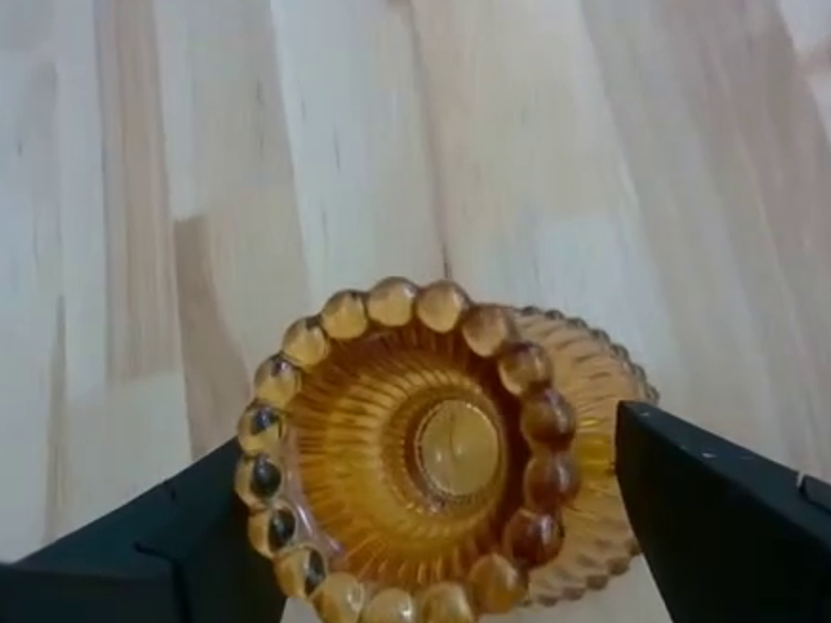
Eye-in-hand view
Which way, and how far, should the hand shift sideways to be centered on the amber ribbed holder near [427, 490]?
0.9 cm left
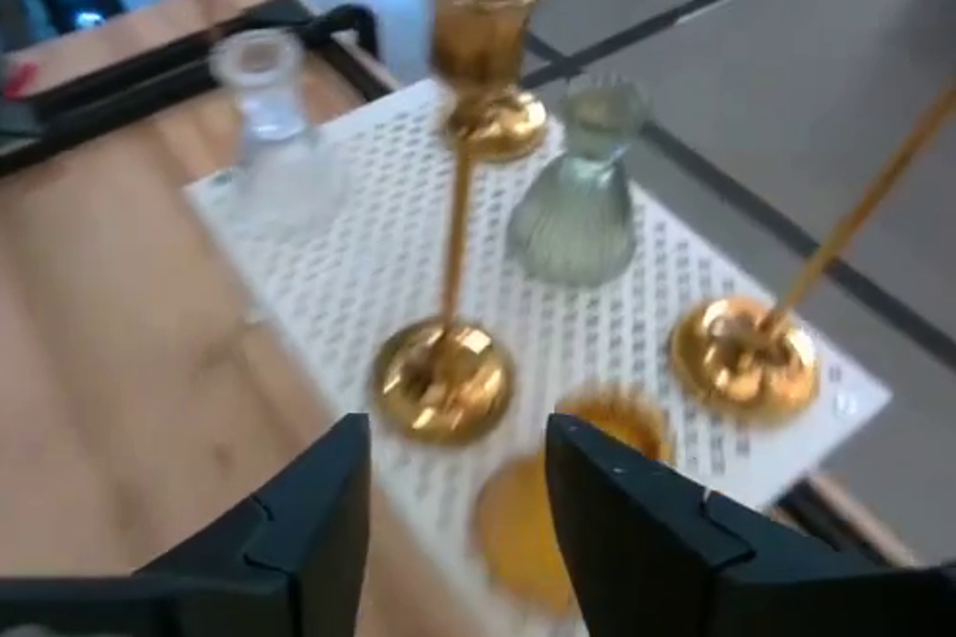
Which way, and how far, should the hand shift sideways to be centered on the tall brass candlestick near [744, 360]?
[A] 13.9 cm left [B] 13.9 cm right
B
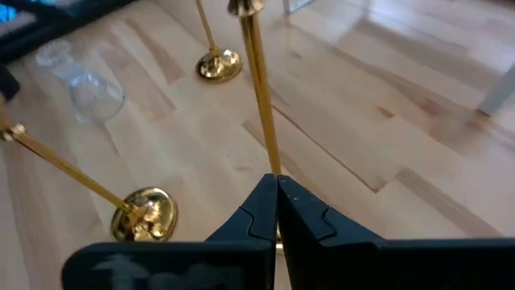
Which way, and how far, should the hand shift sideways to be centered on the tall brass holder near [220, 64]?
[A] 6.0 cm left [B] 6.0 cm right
A
